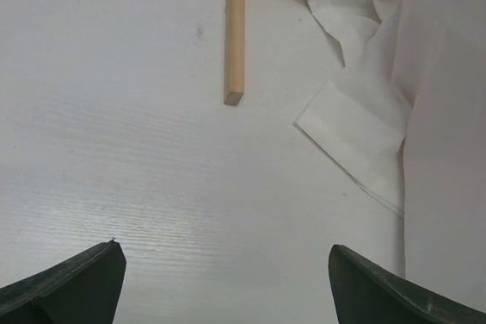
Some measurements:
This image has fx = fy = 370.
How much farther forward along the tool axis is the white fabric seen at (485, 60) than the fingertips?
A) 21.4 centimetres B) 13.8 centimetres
B
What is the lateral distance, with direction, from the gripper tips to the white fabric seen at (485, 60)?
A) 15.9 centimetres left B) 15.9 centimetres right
B
